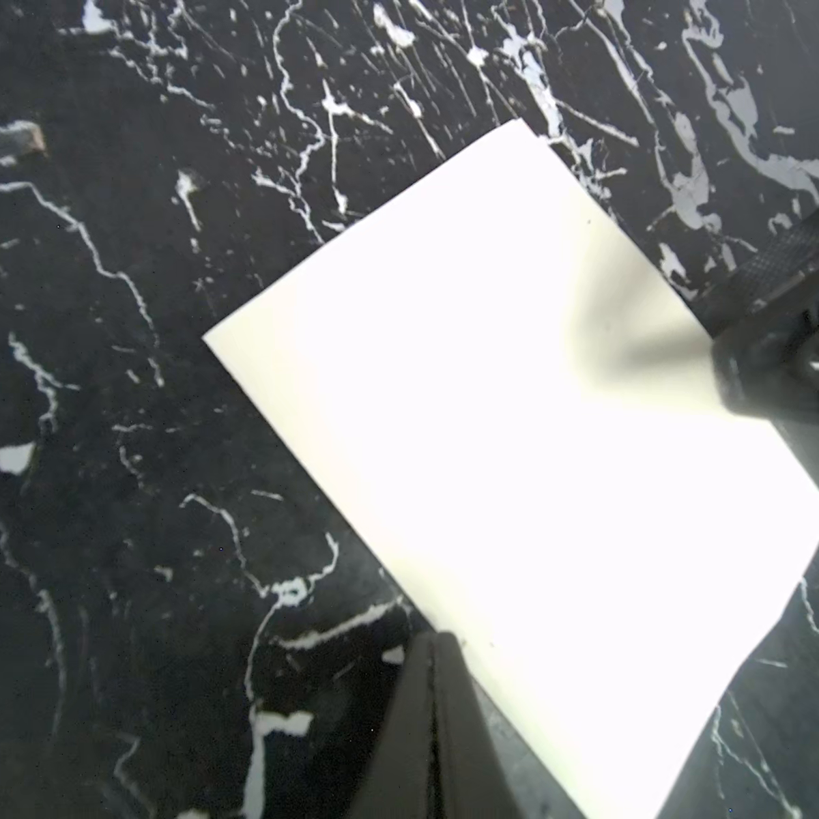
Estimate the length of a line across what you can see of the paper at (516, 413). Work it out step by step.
Actual size: about 14.3 cm
Edges: (362, 221), (730, 679)
Size in pixels = sqrt((730 - 362)^2 + (679 - 221)^2) = 588 px
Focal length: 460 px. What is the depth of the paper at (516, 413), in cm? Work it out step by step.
Depth = focal length * actual size / size in pixels = 460 * 14.3 / 588 = 11.2 cm
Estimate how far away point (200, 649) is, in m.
0.089
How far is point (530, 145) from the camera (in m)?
0.134
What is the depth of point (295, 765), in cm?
8.9
